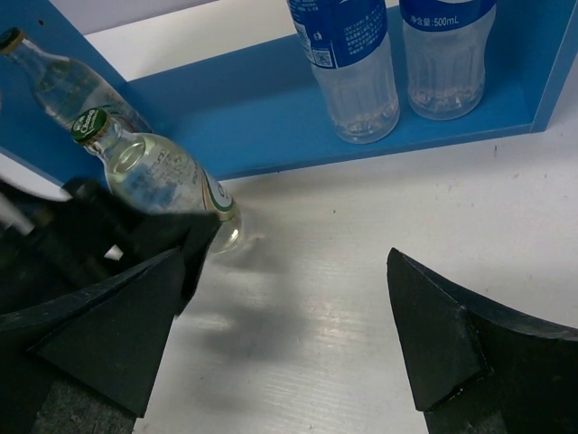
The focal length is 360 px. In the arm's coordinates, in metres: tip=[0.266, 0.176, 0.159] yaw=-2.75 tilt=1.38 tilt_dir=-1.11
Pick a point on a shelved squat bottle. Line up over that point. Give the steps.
Shelved squat bottle: at (54, 77)
Going straight down, the gripper lands at: (360, 326)
Error right in the image ≈ -0.245 m
Error up in the image ≈ 0.219 m
Image right, in the arm's axes = (cos(yaw), sin(yaw)) = (cos(-2.75), sin(-2.75)) = (-0.924, -0.382)
Image up, in the arm's axes = (-sin(yaw), cos(yaw)) = (0.382, -0.924)
Move = error right × image right + error up × image up = -0.245 × (-0.924, -0.382) + 0.219 × (0.382, -0.924) = (0.310, -0.109) m
New position = tip + move = (0.266, 0.176) + (0.310, -0.109) = (0.576, 0.067) m
Distance to move = √(0.310² + (-0.109)²) = 0.329 m
Lined up before moving (within 0.02 m)? 0.329 ≥ 0.02, so no
